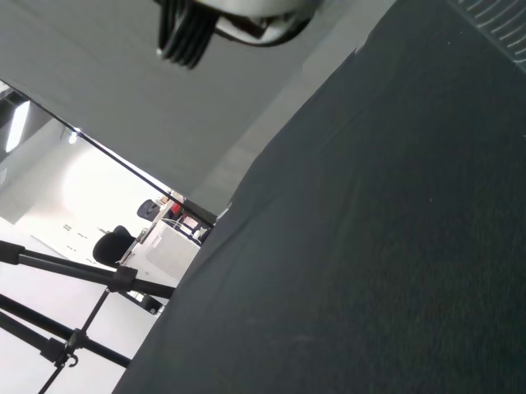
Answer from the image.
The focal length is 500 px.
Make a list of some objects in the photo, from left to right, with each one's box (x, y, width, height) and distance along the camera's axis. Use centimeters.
- black tripod: [0, 241, 174, 153]; 78.4 cm
- black office chair: [93, 226, 43, 42]; 327.3 cm
- white desk: [121, 201, 79, 86]; 274.5 cm

